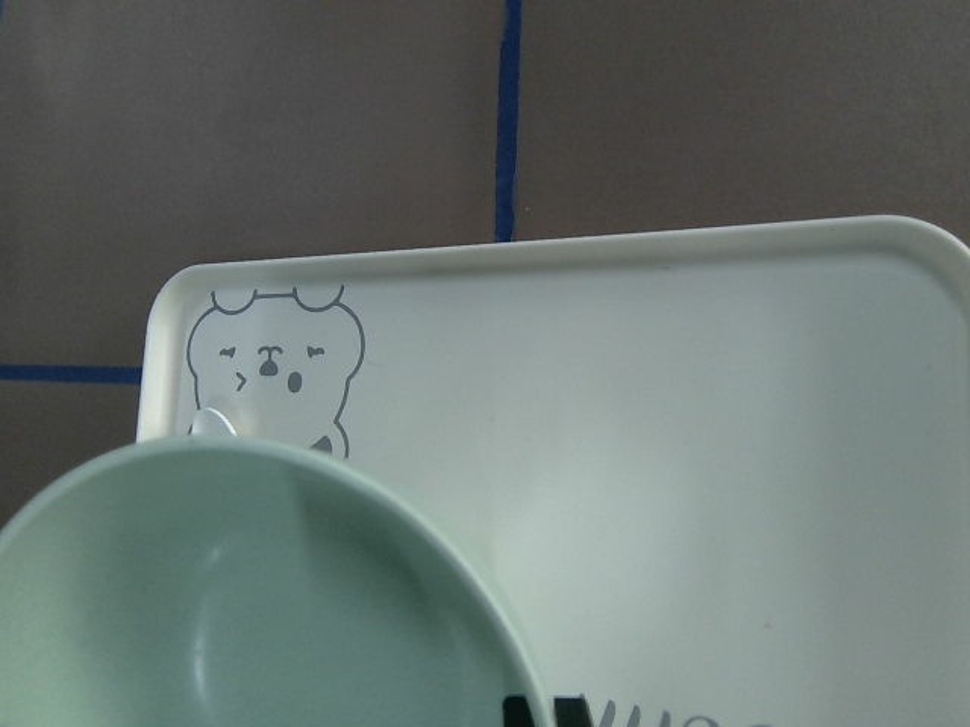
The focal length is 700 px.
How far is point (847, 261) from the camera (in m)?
0.254
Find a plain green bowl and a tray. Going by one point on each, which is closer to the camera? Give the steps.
Plain green bowl: pixel (193, 579), depth ≈ 19.1 cm
Tray: pixel (688, 438), depth ≈ 27.0 cm
Depths: 19.1 < 27.0
Closer: plain green bowl
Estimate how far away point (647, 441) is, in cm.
27.5
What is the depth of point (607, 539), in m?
0.277
